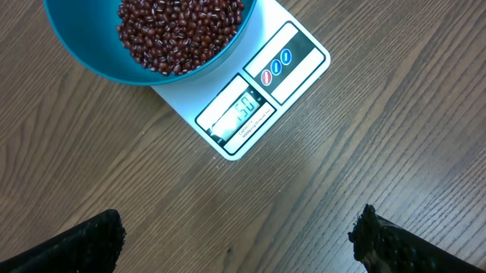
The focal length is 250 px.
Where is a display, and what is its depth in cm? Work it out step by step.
Location: (245, 106)
Edge pixels: (216, 136), (253, 99)
Apparent size = sqrt((253 - 216)**2 + (136 - 99)**2) = 52 px
True size ~ 5.4 cm
Depth = focal length * true size / apparent size = 250 * 5.4 / 52 = 26.0 cm
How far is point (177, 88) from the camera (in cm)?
25.9
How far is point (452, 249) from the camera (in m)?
0.25
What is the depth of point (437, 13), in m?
0.25
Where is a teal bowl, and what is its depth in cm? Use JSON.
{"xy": [85, 20], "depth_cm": 21.5}
